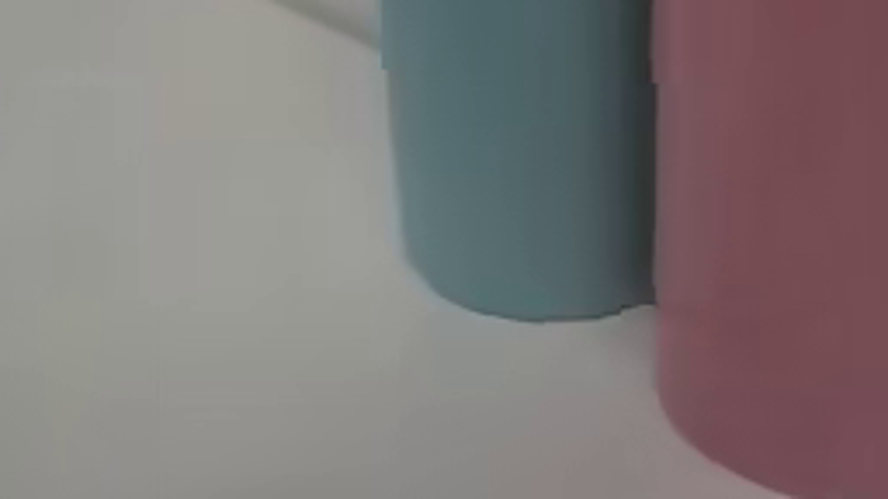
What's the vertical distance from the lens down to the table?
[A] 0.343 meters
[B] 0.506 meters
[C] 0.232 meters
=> A
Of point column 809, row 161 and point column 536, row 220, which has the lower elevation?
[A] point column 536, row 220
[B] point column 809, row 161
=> A
